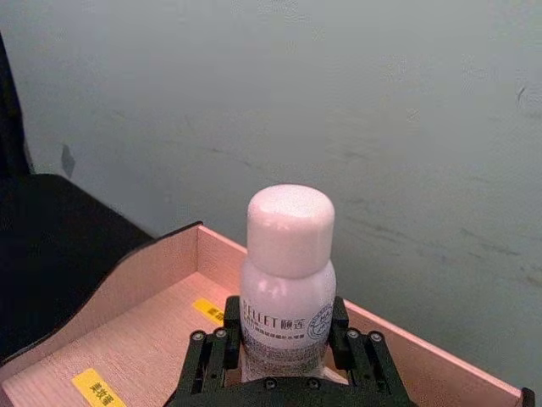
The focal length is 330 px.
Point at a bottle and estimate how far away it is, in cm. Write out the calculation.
Location: (286, 296)
Endpoints: (241, 283), (335, 283)
Apparent size = 335 - 241 = 94 px
Actual size ~ 3.7 cm
Depth = focal length * actual size / apparent size = 330 * 3.7 / 94 = 13.0 cm
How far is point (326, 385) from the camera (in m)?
0.103
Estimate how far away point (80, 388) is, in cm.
22.1
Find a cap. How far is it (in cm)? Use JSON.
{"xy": [290, 220], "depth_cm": 11.2}
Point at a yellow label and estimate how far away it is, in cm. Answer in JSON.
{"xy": [89, 381], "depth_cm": 22.5}
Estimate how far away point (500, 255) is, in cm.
24.6
